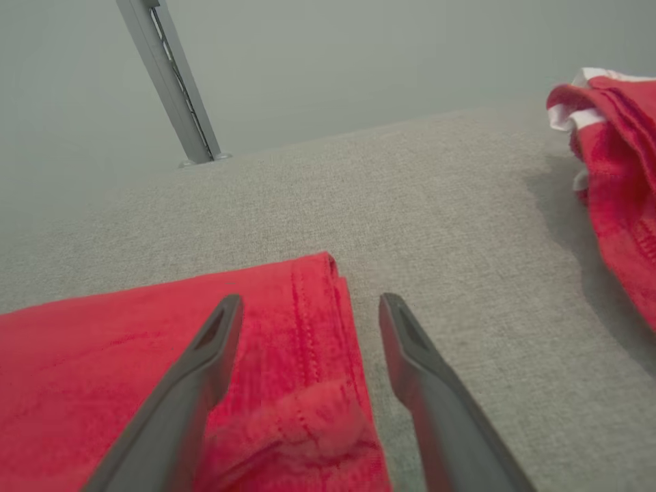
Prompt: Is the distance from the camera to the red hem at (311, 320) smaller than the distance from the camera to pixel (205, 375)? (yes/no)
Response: No

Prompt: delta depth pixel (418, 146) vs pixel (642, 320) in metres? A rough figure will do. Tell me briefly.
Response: Just about 0.14 m.

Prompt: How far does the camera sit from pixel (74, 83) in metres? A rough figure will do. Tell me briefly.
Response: Looks like 0.52 m.

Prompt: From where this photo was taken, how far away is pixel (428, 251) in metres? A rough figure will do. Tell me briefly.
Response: Roughly 0.17 m from the viewpoint.

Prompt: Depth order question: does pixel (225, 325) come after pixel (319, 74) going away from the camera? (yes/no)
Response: No

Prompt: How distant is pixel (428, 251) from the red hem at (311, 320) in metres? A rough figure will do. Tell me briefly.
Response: Roughly 0.07 m in a straight line.

